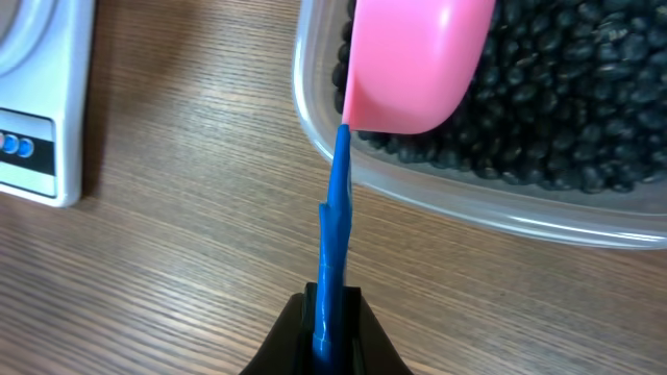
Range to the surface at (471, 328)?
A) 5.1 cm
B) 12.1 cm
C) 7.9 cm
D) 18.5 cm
D
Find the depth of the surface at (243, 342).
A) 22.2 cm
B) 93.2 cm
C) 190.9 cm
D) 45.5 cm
A
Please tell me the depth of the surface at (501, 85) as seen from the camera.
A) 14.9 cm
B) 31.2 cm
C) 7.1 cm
A
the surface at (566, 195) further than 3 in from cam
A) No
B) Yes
B
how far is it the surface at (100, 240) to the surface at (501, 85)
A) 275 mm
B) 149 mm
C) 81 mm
A
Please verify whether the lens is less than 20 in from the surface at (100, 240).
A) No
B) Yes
B
